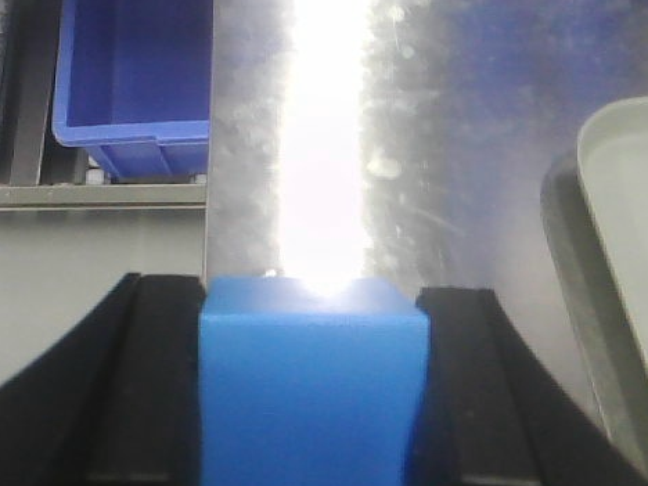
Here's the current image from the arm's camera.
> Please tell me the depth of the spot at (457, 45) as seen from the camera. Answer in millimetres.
321 millimetres.
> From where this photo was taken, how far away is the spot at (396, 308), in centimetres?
10.2 centimetres.
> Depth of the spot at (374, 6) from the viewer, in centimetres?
32.8 centimetres.
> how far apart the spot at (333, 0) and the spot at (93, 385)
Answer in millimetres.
281 millimetres.
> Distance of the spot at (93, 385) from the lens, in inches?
3.3 inches.
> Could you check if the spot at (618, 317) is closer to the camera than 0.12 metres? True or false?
False.
